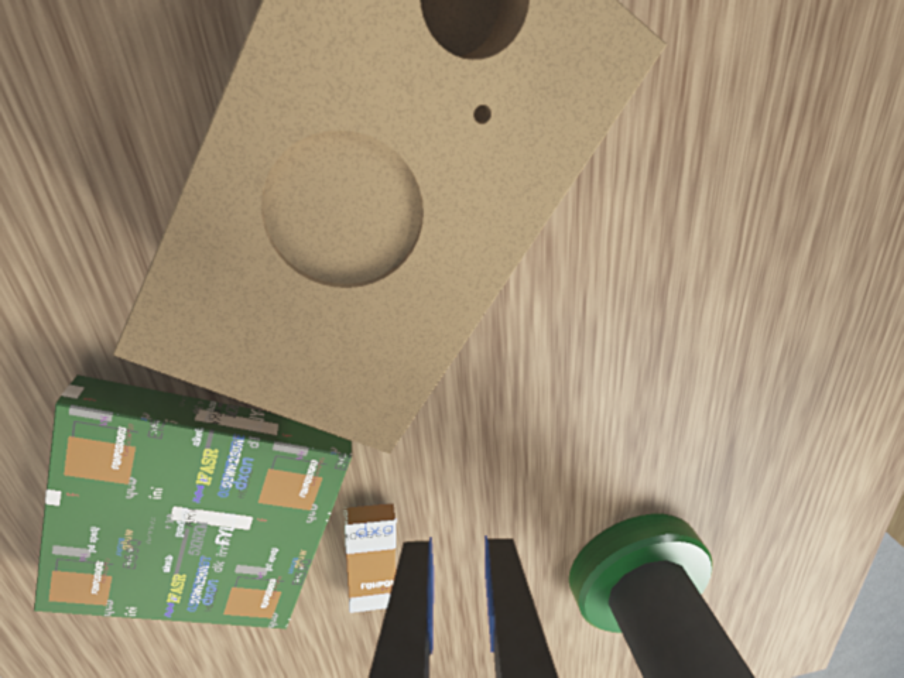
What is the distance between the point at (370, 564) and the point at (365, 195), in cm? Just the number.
22
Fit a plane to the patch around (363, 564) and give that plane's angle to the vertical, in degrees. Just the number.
90
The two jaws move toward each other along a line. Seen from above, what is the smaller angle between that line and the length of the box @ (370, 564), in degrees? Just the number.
85
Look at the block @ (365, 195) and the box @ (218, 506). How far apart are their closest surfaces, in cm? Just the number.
4
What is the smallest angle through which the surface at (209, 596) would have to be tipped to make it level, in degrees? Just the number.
0
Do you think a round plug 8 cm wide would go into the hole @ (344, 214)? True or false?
false
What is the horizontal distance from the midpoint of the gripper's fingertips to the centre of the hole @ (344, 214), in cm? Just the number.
8
